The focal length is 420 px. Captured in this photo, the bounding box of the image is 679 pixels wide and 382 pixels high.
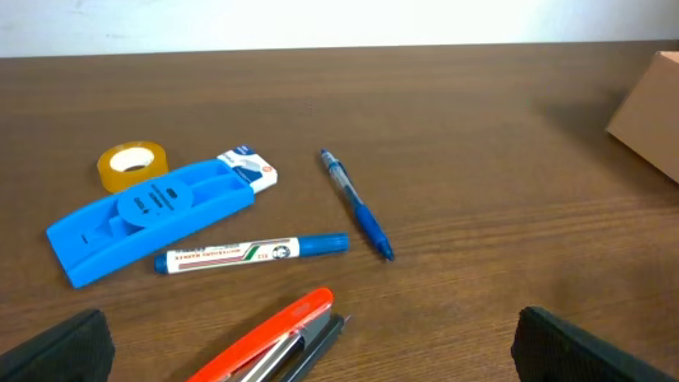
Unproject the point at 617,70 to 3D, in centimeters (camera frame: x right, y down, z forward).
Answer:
(46.2, -20.1, 70.6)

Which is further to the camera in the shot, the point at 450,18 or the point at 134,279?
the point at 450,18

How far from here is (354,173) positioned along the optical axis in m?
0.401

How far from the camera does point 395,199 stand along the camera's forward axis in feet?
1.249

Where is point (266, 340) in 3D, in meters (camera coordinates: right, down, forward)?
(-0.042, 0.086, 0.237)

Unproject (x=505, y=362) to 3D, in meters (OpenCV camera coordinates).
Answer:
(0.106, 0.110, 0.271)

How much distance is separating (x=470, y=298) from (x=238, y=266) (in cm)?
17.0

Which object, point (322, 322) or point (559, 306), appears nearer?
point (322, 322)

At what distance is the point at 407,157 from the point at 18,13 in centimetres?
49.8

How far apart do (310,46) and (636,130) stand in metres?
0.439

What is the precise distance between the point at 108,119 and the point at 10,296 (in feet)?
0.721

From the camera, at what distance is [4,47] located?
0.492m

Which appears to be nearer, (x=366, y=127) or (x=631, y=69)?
(x=366, y=127)

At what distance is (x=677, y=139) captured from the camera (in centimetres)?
44.8

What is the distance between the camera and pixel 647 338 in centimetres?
30.0

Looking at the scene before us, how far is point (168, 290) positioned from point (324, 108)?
287 millimetres

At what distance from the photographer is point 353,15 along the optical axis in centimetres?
62.5

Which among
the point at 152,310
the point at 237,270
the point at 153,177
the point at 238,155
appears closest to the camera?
the point at 152,310

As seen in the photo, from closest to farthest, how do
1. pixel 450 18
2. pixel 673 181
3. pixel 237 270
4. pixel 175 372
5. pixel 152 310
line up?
1. pixel 175 372
2. pixel 152 310
3. pixel 237 270
4. pixel 673 181
5. pixel 450 18

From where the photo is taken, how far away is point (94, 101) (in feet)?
1.450

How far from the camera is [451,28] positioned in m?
0.697

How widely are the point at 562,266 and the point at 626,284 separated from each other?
4.8 cm

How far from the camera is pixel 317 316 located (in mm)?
256
